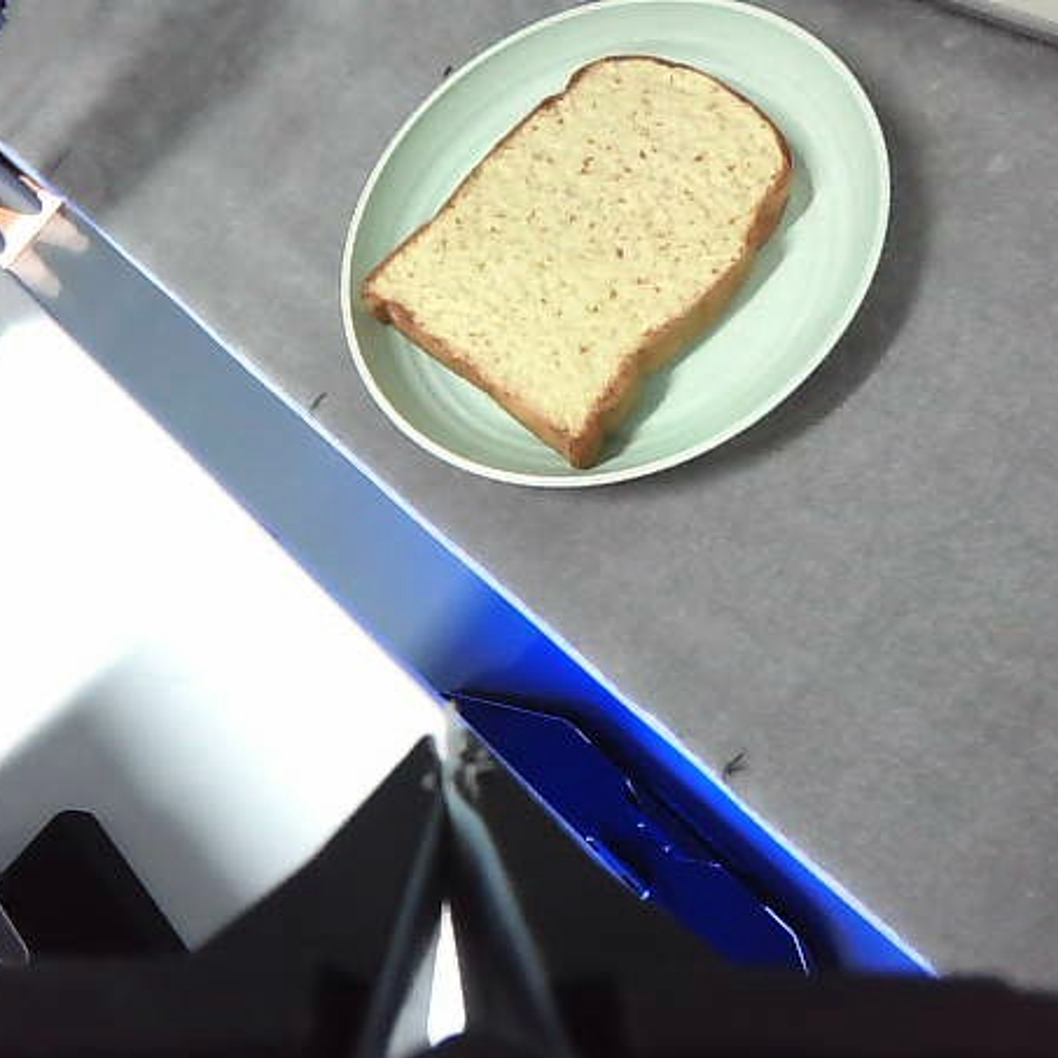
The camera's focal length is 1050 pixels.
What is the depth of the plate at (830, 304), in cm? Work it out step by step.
Physical size ≈ 19.9 cm
Edge pixels: (358, 368), (874, 110)
Apparent size = sqrt((874 - 358)^2 + (368 - 110)^2) = 577 px
Distance = focal length * physical size / apparent size = 1050 * 19.9 / 577 = 36.2 cm
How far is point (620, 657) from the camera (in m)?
0.357
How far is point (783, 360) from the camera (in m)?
0.360
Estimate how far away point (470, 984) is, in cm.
10.6
